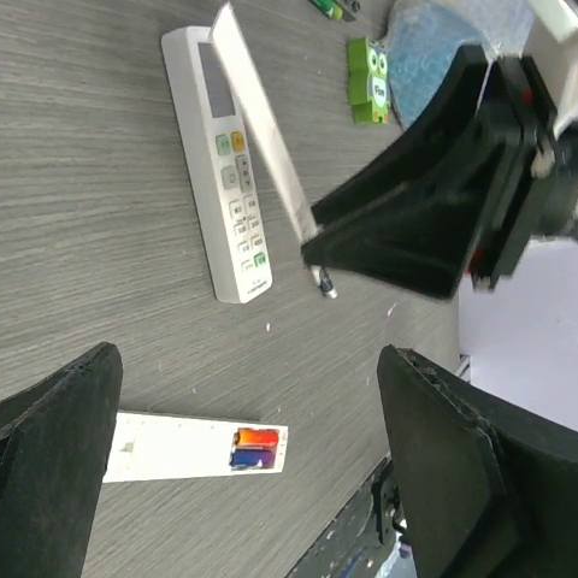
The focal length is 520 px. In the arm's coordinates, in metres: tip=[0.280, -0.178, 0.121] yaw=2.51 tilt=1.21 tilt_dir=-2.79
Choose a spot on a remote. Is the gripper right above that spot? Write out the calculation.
Remote: at (213, 135)
Going straight down, the gripper lands at: (31, 337)
Gap right in the picture ≈ 0.088 m
Gap up in the picture ≈ 0.103 m
Picture right, in the arm's axes = (cos(yaw), sin(yaw)) = (cos(2.51), sin(2.51)) = (-0.807, 0.590)
Picture up, in the arm's axes = (-sin(yaw), cos(yaw)) = (-0.590, -0.807)
Move = gap right * picture right + gap up * picture up = 0.088 * (-0.807, 0.590) + 0.103 * (-0.590, -0.807) = (-0.132, -0.031) m
Target = tip + move = (0.280, -0.178) + (-0.132, -0.031) = (0.148, -0.209) m
Distance to move = sqrt((-0.132)^2 + (-0.031)^2) = 0.136 m
Lined up (within 0.02 m)? 0.136 >= 0.02, so no
